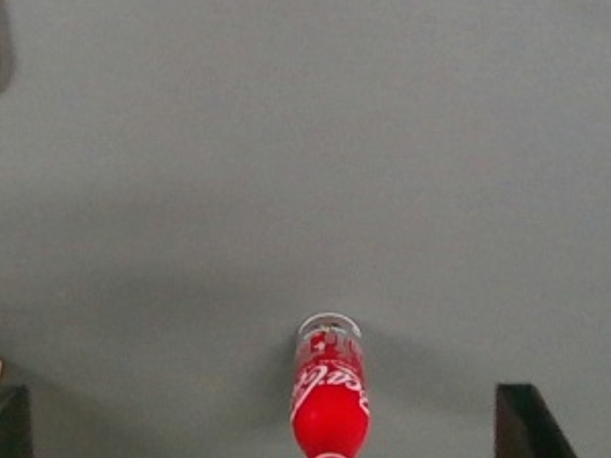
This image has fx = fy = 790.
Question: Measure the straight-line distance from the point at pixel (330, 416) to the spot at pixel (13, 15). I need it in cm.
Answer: 35.8cm.

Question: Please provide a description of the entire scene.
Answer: A red cylindrical item with white script lettering and a silver-coloured rim lies near the bottom centre of a plain grey surface. Dark shapes, which appear to be gripper fingers, are visible at the lower left and lower right edges. Most of the surface is otherwise empty, apart from small portions of other things at the left edge.

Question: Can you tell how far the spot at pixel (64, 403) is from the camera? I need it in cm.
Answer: 66.2cm.

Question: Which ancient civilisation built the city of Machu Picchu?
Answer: Machu Picchu was built by the Inca civilisation.

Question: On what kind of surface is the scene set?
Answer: A plain grey surface.

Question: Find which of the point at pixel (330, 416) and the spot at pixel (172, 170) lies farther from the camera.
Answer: The spot at pixel (172, 170).

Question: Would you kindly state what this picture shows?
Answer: The picture shows a red item with white lettering on a flat background, viewed from a camera near a gripper.

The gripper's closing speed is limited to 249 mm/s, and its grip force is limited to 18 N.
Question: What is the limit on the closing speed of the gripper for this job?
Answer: The closing speed is limited to 249 mm/s.

